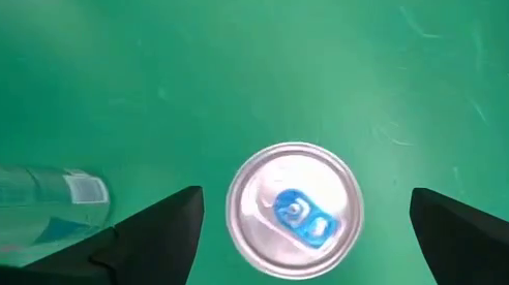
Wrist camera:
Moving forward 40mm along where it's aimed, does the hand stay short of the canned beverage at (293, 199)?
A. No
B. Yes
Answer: A
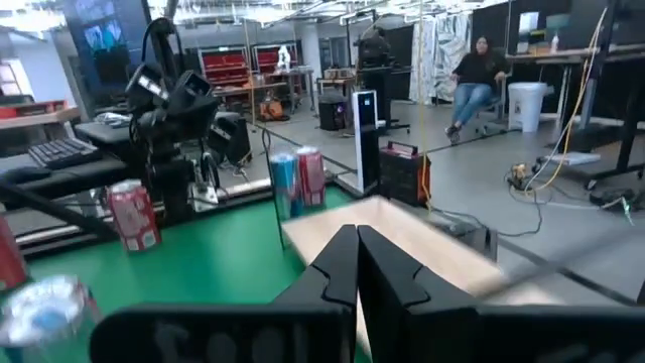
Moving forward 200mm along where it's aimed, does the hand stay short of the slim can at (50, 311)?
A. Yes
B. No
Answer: B
